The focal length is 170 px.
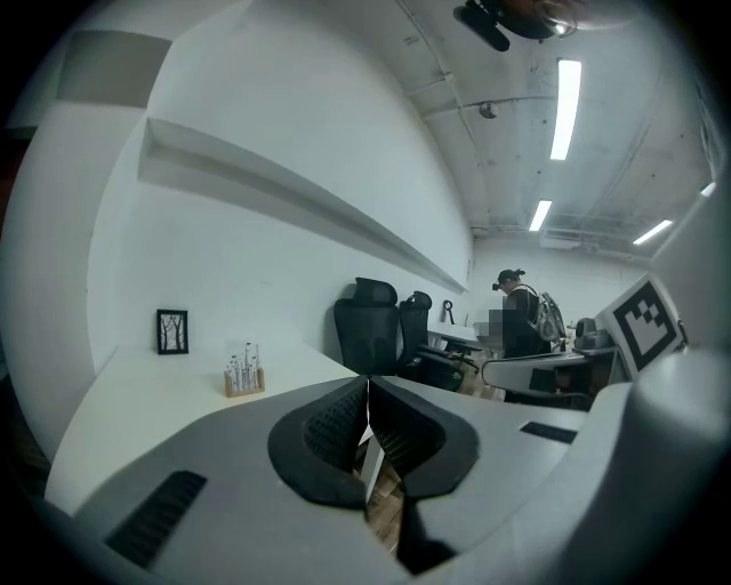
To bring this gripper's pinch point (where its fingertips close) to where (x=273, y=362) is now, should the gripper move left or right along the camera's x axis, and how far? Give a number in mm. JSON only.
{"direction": "left", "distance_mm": 355}

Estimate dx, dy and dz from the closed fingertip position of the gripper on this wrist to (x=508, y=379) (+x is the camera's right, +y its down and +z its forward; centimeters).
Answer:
(12.5, 3.0, 1.4)

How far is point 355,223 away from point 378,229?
156 mm

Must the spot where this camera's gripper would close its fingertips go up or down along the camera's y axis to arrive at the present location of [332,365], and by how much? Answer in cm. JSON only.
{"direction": "down", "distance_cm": 24.9}

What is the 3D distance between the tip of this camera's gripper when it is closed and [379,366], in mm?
1054

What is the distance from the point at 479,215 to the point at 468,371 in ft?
10.71

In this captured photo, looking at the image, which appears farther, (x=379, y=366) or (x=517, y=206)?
(x=517, y=206)

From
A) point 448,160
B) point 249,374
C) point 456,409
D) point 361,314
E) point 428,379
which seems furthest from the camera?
point 448,160

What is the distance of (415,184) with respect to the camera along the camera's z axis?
1.32m

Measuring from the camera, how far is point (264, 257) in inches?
25.97

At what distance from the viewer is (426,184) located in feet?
4.95

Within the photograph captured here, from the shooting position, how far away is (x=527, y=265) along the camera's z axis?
130.14 inches

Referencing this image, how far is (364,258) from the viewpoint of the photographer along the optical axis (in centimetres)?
115.3

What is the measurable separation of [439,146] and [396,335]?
2.50 meters

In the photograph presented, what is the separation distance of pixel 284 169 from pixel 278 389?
0.74 meters

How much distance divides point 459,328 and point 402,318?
1058 mm

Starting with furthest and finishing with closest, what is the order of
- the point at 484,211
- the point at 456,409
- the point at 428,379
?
the point at 484,211, the point at 428,379, the point at 456,409

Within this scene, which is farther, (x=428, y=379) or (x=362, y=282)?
(x=428, y=379)

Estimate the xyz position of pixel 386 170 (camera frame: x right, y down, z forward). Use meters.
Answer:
(0.130, -0.782, 0.986)

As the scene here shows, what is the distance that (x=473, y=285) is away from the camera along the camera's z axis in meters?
4.02

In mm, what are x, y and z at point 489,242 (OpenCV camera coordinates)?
(3291, -1295, 3976)

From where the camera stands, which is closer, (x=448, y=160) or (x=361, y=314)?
(x=361, y=314)

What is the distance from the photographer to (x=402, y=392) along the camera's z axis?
0.08 meters

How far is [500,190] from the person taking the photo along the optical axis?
7.873 ft

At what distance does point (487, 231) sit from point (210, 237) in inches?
199.59

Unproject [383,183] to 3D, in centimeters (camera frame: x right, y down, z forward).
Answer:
(10.3, -67.0, 96.9)

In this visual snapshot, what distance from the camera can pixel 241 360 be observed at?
367mm
